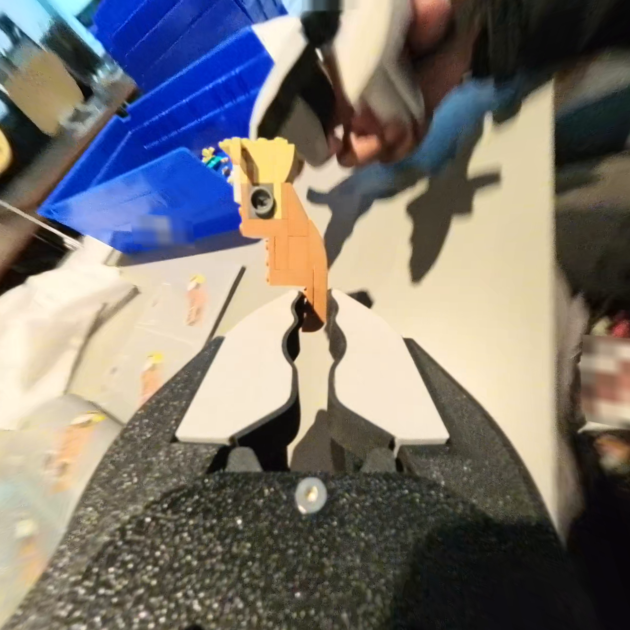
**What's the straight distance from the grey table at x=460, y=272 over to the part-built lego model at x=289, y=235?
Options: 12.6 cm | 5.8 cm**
12.6 cm

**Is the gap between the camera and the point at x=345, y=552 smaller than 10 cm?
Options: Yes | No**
Yes

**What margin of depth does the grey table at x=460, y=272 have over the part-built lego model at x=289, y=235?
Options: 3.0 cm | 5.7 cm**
5.7 cm

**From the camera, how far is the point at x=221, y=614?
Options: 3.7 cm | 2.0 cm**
3.7 cm

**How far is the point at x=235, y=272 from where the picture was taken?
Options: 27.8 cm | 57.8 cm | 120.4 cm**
27.8 cm

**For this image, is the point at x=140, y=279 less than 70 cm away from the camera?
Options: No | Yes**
Yes

